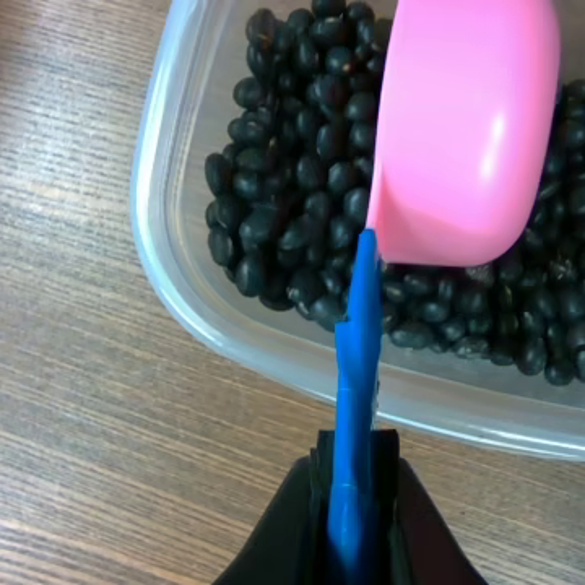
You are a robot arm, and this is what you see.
Straight-line range from the fingertips to the blue handle: 1.0 inches.
